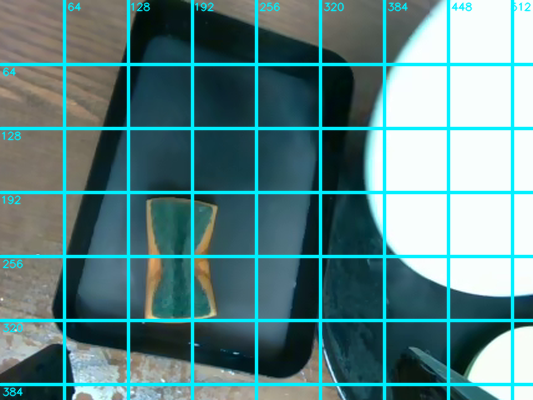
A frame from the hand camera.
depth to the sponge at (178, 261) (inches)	11.9
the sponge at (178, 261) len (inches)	3.7
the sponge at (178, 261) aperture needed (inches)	1.9
